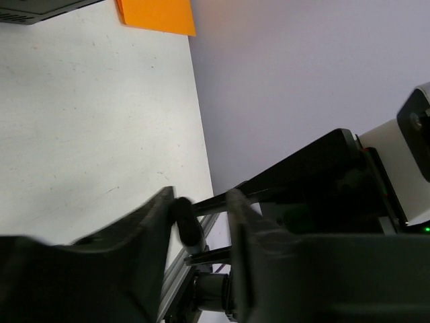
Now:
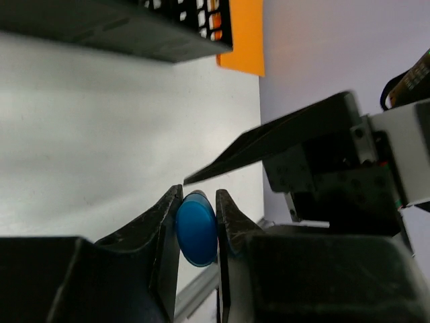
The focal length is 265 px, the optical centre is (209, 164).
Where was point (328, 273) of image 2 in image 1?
on the gripper
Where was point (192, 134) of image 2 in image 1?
[91, 133]
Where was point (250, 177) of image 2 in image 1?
[194, 160]
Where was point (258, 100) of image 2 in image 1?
[190, 67]
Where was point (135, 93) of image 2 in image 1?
out of view
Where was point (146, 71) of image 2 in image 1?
out of view
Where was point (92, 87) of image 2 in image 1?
out of view
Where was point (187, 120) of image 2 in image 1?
[77, 115]
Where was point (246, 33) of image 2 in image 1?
out of view
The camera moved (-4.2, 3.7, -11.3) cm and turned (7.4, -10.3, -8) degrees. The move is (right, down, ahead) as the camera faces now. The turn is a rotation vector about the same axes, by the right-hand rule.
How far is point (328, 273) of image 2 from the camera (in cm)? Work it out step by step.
In image 1: it moves with the camera, so can't triangulate
Estimated depth ≈ 3.1 cm
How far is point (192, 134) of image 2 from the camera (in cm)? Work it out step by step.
In image 1: (91, 133)
Lens distortion: small
Without the rotation = (91, 133) rotated by (-7.4, 10.3, 8) degrees = (148, 156)
Shift in x = 148 - 192 = -44 px
Pixels from centre = 148 - 209 = -61 px
Depth = (focal length · move right - pixels from centre · move ahead) / shift = (265 · (-4.2) - (-61) · (-11.3)) / (-44) = (-1113 - 689.3) / (-44) = -1802.3 / (-44) = 41.0 cm
